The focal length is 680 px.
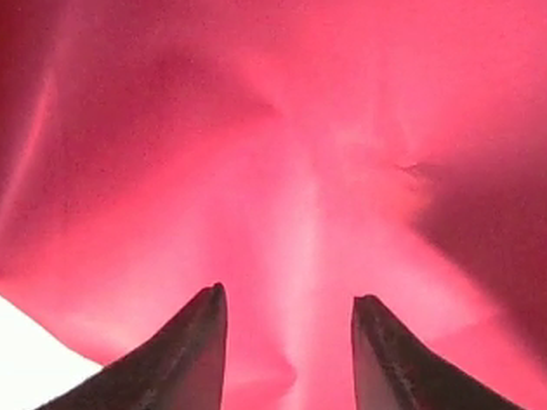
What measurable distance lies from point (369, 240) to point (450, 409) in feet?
0.360

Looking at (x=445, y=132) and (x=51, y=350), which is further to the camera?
(x=51, y=350)

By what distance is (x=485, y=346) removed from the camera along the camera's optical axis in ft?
0.586

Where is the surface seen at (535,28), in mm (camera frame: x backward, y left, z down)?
(-159, -62, -42)

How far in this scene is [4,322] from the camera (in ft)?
0.929

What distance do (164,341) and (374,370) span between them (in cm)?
3.5

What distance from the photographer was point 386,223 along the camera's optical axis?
186 millimetres

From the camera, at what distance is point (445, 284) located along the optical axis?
181mm

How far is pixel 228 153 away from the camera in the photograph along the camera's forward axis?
0.661 feet

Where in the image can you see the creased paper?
[327, 101]

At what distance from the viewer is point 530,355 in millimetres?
173

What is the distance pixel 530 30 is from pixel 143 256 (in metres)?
0.133

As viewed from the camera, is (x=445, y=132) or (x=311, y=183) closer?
(x=445, y=132)

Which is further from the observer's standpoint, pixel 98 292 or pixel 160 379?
pixel 98 292

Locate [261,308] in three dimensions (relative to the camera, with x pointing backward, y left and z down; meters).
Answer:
(-0.208, 0.004, 0.031)

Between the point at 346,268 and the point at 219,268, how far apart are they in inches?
1.59

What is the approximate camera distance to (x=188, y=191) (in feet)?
0.686

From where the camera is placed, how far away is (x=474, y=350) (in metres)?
0.180
